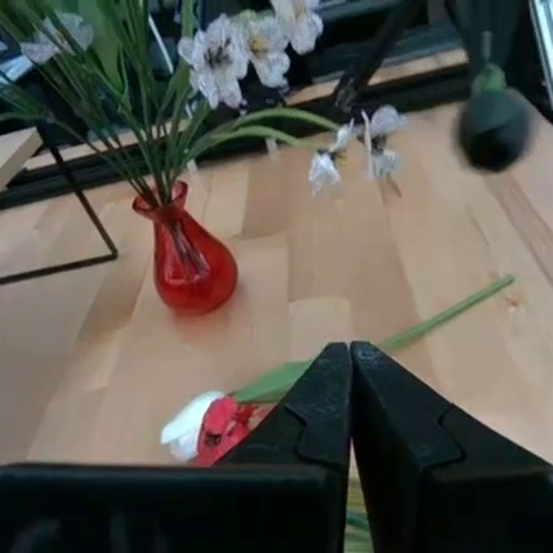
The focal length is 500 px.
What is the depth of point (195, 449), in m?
0.29
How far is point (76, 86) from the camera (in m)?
0.27
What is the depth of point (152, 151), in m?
0.32
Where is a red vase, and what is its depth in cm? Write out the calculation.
Position in the image: (194, 258)
Edge pixels: (168, 205), (210, 311)
Size in the image = √((210 − 168)² + (311 − 205)²) = 114 px
Actual size ≈ 9.3 cm
Depth = focal length × actual size / size in the image = 500 × 9.3 / 114 = 40.8 cm
